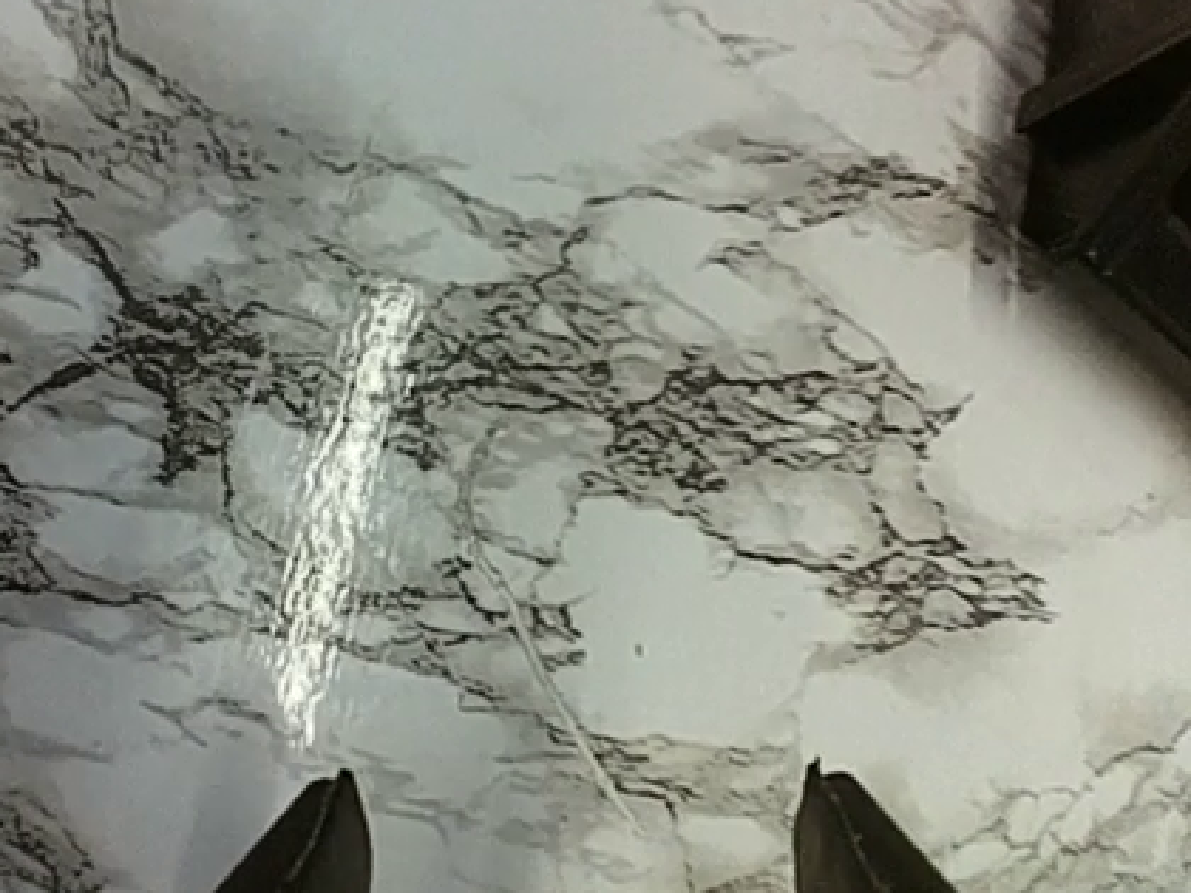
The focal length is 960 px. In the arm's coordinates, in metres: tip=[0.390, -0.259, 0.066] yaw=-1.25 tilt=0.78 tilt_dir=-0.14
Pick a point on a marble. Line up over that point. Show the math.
Marble: at (333, 250)
Where the gripper would land: (440, 741)
Gap right in the picture ≈ -0.018 m
Gap up in the picture ≈ 0.081 m
Picture right, in the arm's axes = (cos(yaw), sin(yaw)) = (cos(-1.25), sin(-1.25)) = (0.315, -0.949)
Picture up, in the arm's axes = (-sin(yaw), cos(yaw)) = (0.949, 0.315)
Move = gap right × picture right + gap up × picture up = -0.018 × (0.315, -0.949) + 0.081 × (0.949, 0.315) = (0.071, 0.043) m
Goal = tip + move = (0.390, -0.259) + (0.071, 0.043) = (0.461, -0.216) m
Distance to move = √(0.071² + 0.043²) = 0.083 m
Lined up before the move (within 0.02 m)? 0.083 ≥ 0.02, so no
